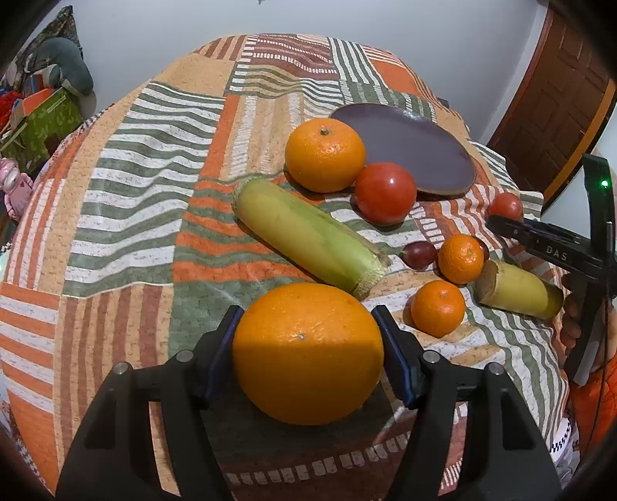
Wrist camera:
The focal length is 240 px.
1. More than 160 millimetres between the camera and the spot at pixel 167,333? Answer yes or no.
No
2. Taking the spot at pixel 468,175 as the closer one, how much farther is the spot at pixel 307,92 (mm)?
by 89 millimetres
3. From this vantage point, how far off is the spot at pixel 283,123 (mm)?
Depth: 244 millimetres.
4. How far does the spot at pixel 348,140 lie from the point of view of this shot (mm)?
That's 170 millimetres.
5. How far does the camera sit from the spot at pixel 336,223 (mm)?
Its depth is about 138 millimetres.
